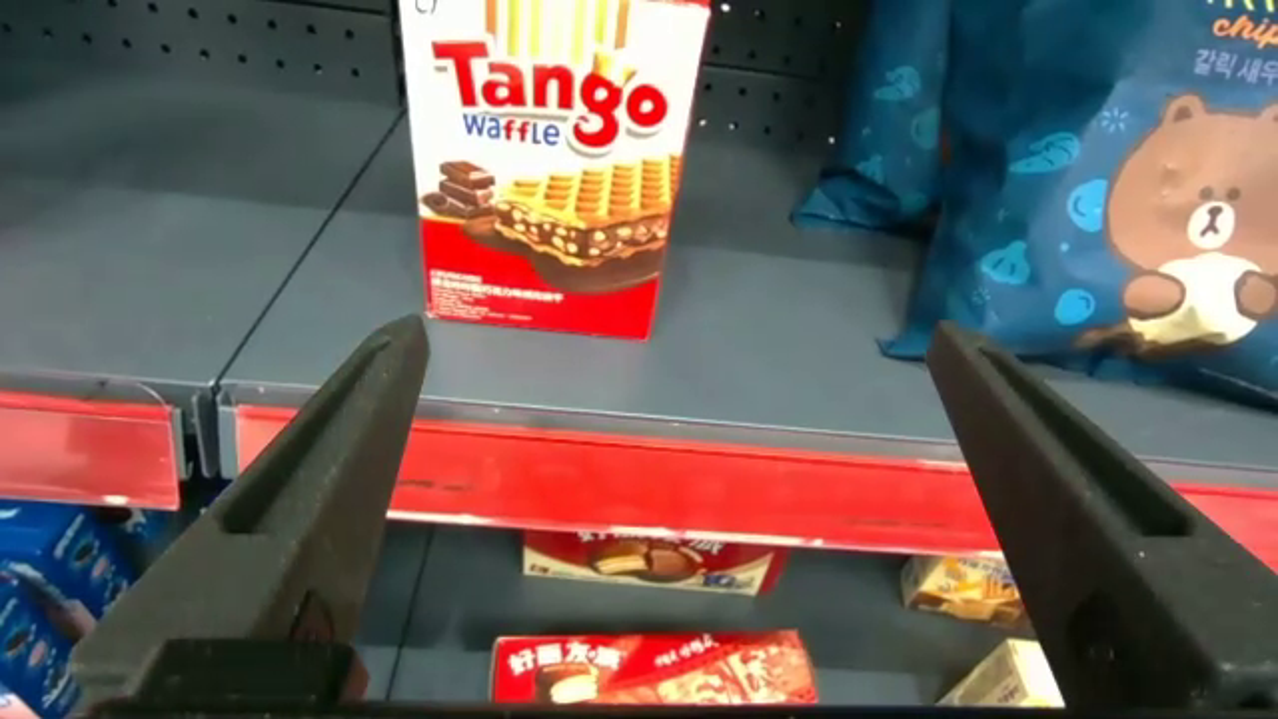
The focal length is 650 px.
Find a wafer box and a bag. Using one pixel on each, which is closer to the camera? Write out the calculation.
Wafer box: pixel (556, 162), depth ≈ 23.2 cm
Bag: pixel (1081, 162), depth ≈ 25.9 cm
Compare the depths: 23.2 < 25.9
Closer: wafer box
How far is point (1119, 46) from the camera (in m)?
0.251
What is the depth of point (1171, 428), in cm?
28.0
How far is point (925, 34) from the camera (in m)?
0.340
